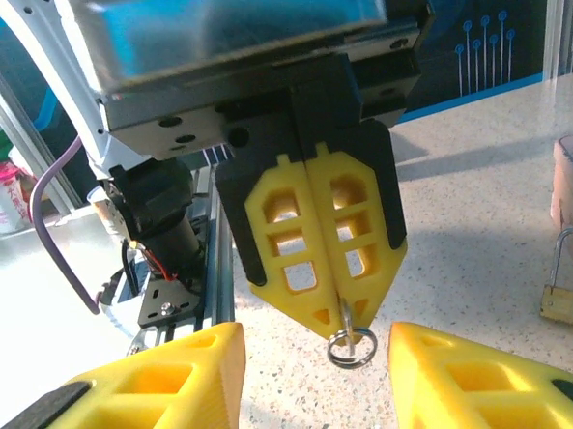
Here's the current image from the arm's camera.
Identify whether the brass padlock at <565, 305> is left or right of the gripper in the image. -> The side of the gripper that the brass padlock at <565, 305> is on is the right.
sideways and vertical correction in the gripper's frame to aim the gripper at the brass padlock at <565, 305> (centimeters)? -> To center the brass padlock at <565, 305> on the tool axis, the gripper moves 19.1 centimeters right and 12.4 centimeters down.
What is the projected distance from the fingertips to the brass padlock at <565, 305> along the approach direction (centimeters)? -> Only counting the approach direction, the brass padlock at <565, 305> is forward of the fingertip plane by 15.2 centimeters.
